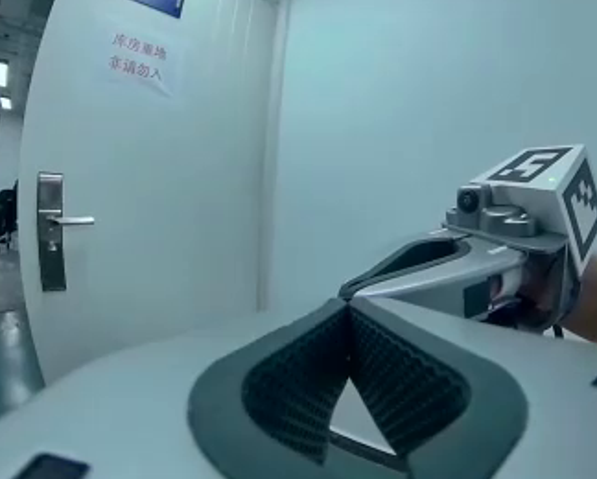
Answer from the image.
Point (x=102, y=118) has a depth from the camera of 621 millimeters.
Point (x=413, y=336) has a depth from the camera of 83 millimeters.
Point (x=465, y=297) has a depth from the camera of 139 millimeters.
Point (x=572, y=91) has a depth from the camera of 406 millimeters.
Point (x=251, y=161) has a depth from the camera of 951 millimeters.
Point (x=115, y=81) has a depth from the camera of 611 millimeters.
